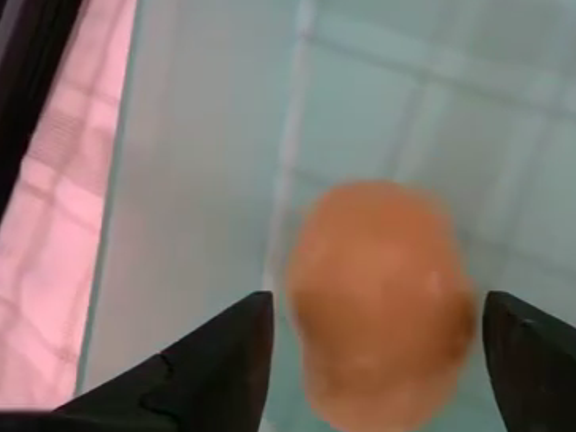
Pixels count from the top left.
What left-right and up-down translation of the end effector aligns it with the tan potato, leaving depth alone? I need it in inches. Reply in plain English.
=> The alignment correction needed for the tan potato in the gripper frame is 0.1 inches left and 0.5 inches up.
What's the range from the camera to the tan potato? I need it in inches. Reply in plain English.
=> The distance between the camera and the tan potato comes out to 3.7 inches.
